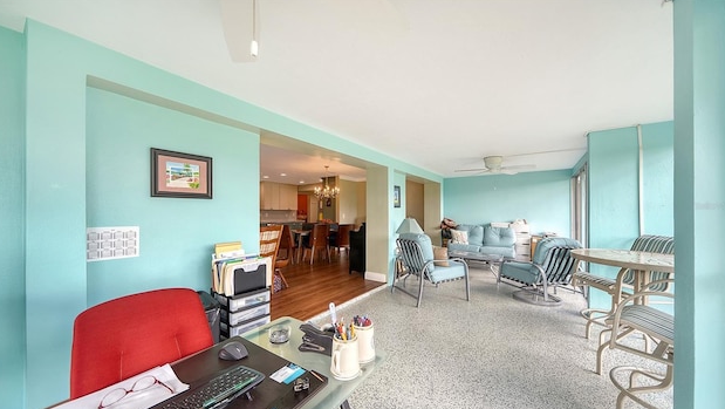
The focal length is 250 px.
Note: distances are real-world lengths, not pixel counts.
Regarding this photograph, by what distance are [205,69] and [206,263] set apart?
153cm

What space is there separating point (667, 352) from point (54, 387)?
3.42 m

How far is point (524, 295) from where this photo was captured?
3.68 m

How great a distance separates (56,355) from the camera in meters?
1.29

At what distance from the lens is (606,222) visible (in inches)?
119

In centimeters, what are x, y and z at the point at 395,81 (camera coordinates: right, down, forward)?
(24, -94, 188)

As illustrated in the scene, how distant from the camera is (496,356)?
7.00 ft

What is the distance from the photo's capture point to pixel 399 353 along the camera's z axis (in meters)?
2.17

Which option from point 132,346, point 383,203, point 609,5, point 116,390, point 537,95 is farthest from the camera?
point 383,203

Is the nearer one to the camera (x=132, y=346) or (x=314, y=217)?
(x=132, y=346)

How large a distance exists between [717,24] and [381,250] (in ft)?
12.6

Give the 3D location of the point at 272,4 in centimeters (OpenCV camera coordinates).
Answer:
(-43, -95, 116)

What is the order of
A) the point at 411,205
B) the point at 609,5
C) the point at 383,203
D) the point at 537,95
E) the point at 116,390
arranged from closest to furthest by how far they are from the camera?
the point at 116,390
the point at 609,5
the point at 537,95
the point at 383,203
the point at 411,205

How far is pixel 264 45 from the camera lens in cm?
145

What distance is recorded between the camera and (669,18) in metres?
1.29

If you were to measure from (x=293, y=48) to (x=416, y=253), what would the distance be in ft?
9.17

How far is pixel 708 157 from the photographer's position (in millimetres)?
962

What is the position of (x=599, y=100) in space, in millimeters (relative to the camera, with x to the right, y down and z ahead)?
(2108, -932, 2246)

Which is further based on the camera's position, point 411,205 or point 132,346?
point 411,205

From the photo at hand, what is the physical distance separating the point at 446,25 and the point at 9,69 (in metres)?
2.34

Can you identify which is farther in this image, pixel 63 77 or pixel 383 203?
pixel 383 203

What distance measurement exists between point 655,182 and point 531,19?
2957 mm

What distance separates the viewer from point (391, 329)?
2.60 meters
